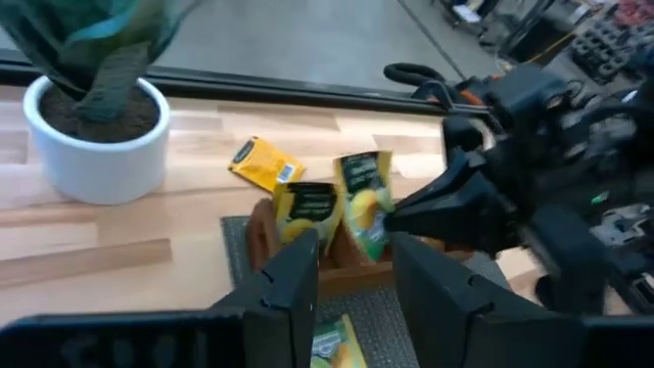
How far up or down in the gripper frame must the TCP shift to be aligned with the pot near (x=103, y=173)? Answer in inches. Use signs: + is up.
-0.8
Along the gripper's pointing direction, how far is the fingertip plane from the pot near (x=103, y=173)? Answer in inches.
5.7
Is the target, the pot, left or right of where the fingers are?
left
